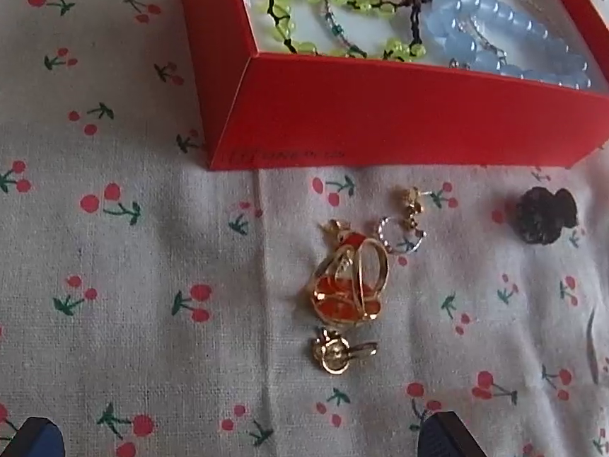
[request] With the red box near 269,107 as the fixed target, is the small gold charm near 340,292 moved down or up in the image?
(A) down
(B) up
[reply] B
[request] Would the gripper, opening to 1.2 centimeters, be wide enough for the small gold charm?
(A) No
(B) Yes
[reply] A
